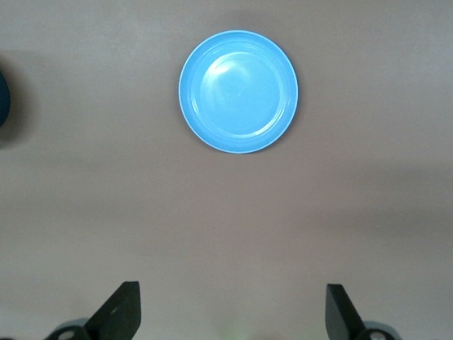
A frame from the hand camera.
Counting only the direction the gripper points, the plate @ (237, 85) is ahead of the jaw tips by 0.391 m.
Relative to where the jaws point in the wrist view, the plate @ (237, 85) is 0.166 m up.
